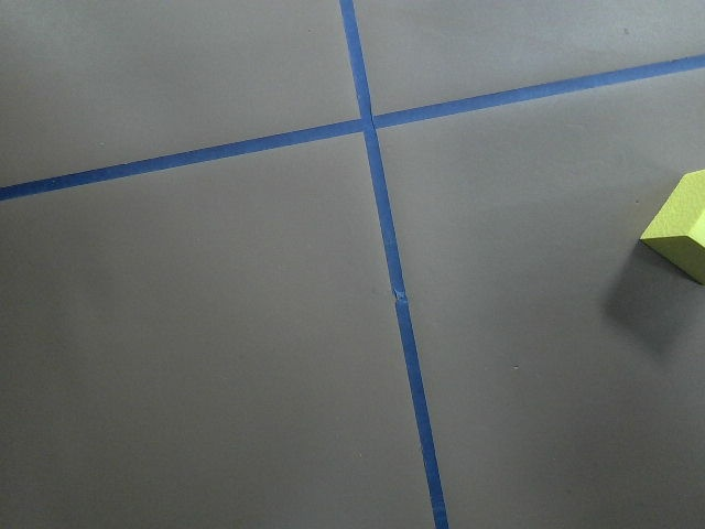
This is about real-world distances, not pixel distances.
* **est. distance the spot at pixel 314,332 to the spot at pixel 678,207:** 27.8 centimeters.
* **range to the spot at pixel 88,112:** 39.8 centimeters.
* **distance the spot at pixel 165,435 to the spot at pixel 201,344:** 7.7 centimeters.
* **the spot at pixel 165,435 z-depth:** 39.9 centimeters.
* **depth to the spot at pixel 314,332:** 39.5 centimeters.
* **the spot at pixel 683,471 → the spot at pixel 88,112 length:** 53.5 centimeters.
